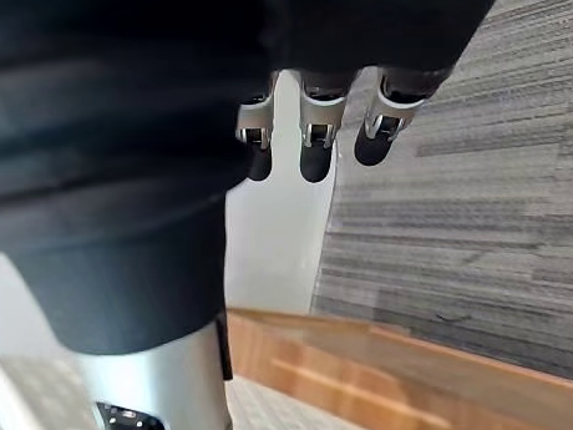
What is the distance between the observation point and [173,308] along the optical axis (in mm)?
53

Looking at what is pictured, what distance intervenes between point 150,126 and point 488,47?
2.291 ft

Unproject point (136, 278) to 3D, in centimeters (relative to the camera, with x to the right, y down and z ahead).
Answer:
(-2.1, 0.9, 4.9)

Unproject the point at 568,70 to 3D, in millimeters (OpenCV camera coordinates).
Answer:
(357, -181, 533)

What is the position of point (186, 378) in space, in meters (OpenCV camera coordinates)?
(-0.016, 0.027, 0.057)

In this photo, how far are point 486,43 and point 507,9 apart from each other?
50 mm

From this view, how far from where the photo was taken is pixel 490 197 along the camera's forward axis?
550mm

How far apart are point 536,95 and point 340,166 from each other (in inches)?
12.27

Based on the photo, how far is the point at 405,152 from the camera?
0.667 metres

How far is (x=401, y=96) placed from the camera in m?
0.137

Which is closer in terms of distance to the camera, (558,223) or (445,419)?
(445,419)

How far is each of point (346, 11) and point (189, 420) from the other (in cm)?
6.8

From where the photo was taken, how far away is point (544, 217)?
1.633 ft

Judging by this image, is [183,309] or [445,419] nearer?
[183,309]

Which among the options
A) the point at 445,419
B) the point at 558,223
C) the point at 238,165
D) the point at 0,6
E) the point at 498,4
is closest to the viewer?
the point at 0,6

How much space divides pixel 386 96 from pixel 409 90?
0.78 inches

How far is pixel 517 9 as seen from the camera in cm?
60.6

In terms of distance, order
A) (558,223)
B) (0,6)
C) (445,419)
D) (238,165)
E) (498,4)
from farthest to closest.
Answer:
(498,4) → (558,223) → (445,419) → (238,165) → (0,6)

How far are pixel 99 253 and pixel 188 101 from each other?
0.074 feet

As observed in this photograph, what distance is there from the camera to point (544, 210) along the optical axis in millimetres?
500

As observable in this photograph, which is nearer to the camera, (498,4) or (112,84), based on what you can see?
(112,84)

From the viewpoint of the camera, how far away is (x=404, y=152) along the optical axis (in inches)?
26.36

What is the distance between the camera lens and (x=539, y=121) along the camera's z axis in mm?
538
